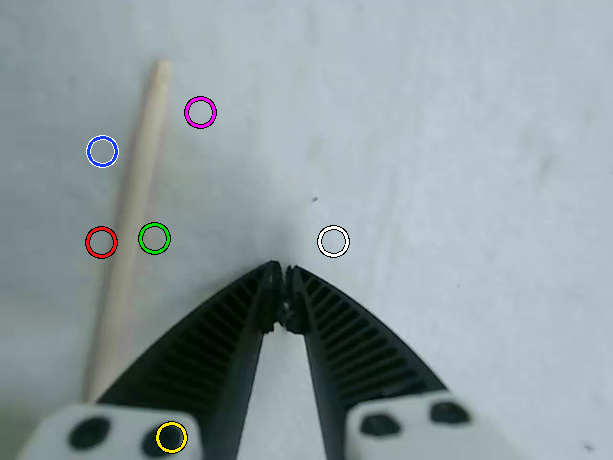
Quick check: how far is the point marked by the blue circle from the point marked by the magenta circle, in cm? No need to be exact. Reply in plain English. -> 3 cm
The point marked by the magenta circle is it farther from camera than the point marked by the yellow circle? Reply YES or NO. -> YES.
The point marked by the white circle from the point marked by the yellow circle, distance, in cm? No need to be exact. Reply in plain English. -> Roughly 9 cm in a straight line.
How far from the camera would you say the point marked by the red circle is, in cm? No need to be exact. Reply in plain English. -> 13 cm or so.
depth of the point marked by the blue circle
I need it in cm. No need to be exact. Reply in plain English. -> I'd estimate 12 cm.
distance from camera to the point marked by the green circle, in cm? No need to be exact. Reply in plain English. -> It's roughly 13 cm from the lens.
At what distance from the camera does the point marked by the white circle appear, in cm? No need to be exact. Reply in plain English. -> 15 cm from the camera.
